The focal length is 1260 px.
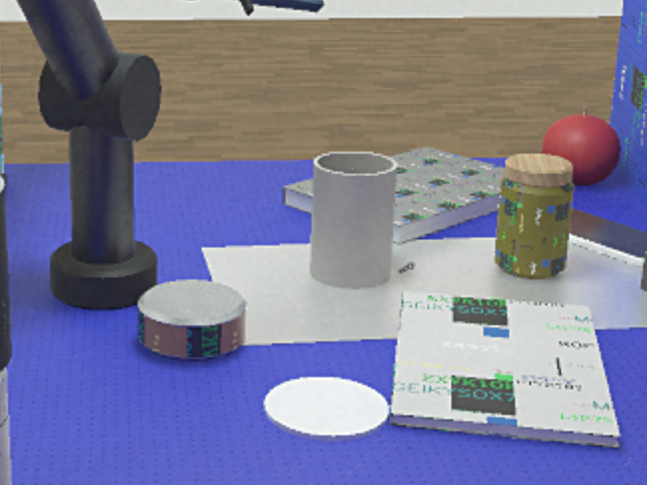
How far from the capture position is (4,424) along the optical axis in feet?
2.290

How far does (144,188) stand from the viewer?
1.350m

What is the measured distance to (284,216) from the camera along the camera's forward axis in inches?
50.49

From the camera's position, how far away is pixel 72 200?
1038 mm

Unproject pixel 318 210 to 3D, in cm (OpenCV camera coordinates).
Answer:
(-0.5, -2.8, 110.0)

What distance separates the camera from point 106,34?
3.165 feet

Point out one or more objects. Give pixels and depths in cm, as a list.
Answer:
- mug (352, 220): 108.5 cm
- coaster (326, 408): 89.5 cm

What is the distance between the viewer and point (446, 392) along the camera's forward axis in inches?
35.95

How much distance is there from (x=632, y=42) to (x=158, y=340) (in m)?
0.720

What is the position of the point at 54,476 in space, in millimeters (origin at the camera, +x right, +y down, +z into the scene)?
(-171, 149, 797)

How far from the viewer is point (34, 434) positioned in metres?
0.845

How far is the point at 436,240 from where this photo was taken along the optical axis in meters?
1.230
